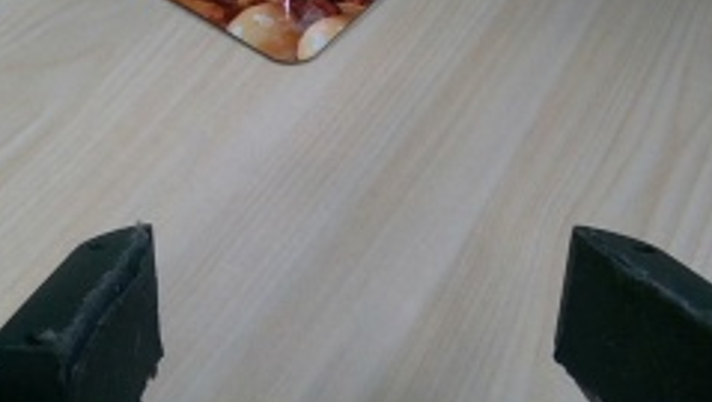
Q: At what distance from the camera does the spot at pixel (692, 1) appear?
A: About 9.1 in
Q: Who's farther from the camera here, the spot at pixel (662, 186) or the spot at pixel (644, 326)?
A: The spot at pixel (662, 186)
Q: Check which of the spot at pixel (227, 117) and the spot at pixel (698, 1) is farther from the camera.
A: The spot at pixel (698, 1)
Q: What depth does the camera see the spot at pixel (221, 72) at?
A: About 7.8 in
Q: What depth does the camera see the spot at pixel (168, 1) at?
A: About 8.5 in
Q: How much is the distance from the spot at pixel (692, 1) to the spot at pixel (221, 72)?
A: About 6.3 in
